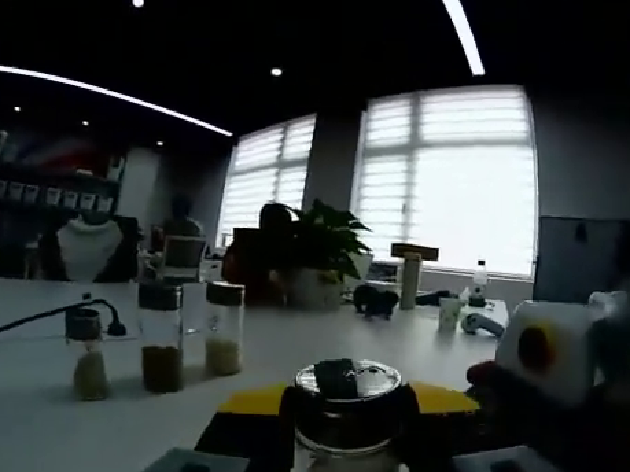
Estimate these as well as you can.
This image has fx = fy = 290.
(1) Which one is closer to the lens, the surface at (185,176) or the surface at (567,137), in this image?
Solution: the surface at (567,137)
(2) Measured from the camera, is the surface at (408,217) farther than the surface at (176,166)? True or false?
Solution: false
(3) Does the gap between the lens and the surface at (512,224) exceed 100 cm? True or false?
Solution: true
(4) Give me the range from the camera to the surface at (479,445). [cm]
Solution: roughly 5 cm
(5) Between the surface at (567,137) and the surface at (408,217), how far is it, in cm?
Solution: roughly 161 cm
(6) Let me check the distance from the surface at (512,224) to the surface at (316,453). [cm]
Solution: roughly 234 cm
